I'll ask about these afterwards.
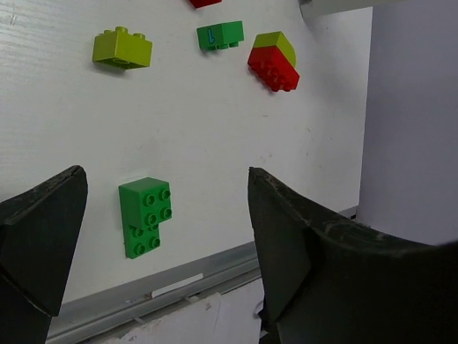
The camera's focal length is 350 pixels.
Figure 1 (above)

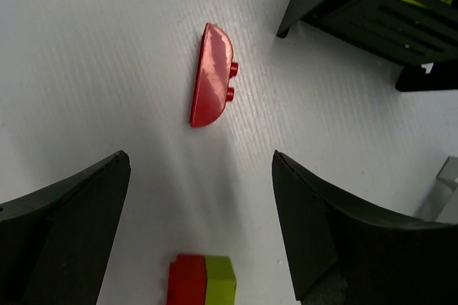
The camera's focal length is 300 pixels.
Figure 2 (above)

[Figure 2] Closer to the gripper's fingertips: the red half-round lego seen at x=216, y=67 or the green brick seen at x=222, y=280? The red half-round lego.
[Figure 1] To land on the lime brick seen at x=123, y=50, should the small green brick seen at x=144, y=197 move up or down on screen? Up.
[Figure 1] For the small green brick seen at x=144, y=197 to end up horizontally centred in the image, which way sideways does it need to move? Right.
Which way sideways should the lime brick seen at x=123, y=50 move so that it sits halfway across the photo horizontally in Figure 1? Right.
